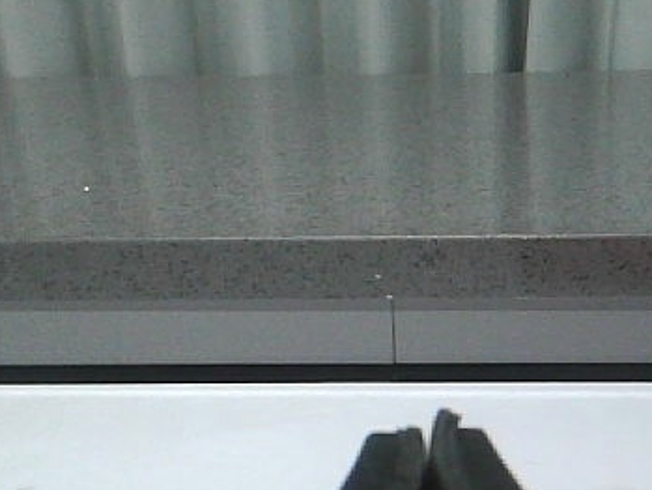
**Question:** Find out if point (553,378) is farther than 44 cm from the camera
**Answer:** Yep.

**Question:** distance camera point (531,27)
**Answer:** Approx. 107.0 cm.

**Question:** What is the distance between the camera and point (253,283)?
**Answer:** Approx. 56.4 cm.

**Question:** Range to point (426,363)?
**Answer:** Approx. 58.1 cm.

